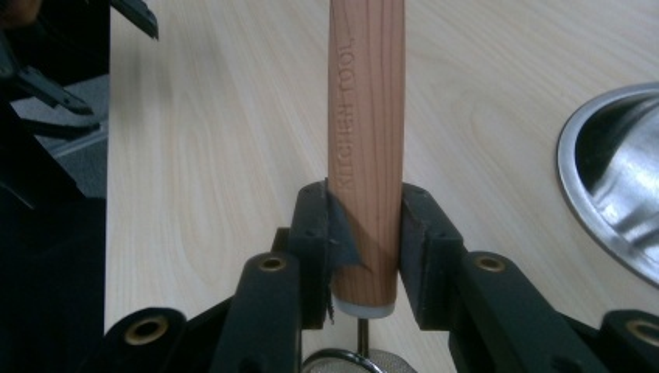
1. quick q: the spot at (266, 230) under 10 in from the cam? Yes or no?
Yes.
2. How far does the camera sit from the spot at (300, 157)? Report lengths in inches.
8.7 in.
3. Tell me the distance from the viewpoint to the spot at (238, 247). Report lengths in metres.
0.193 m.
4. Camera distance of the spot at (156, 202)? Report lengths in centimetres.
22.0 cm.
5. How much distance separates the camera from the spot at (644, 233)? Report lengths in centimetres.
15.9 cm.
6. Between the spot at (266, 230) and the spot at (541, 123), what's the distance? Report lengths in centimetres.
17.9 cm.
